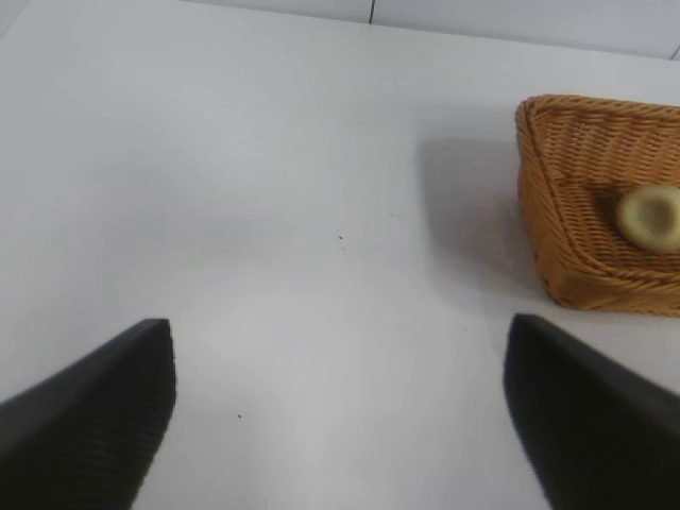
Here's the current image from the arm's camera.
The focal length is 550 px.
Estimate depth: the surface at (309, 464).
about 35.8 centimeters
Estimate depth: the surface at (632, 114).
about 47.9 centimeters
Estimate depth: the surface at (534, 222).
about 44.7 centimeters
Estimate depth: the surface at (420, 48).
about 66.0 centimeters
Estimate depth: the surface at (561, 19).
about 68.8 centimeters
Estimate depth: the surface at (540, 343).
about 10.7 centimeters
